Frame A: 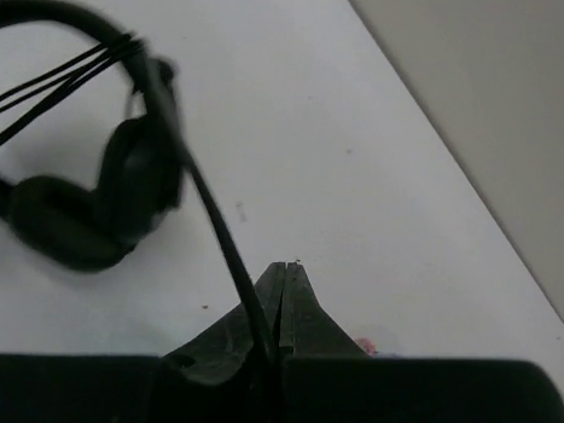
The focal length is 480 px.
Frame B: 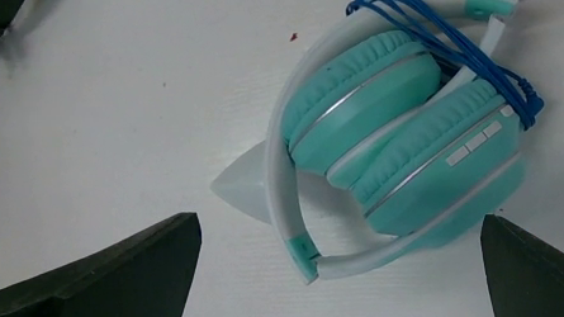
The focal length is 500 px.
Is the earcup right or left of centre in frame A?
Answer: left
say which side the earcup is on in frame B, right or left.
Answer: right
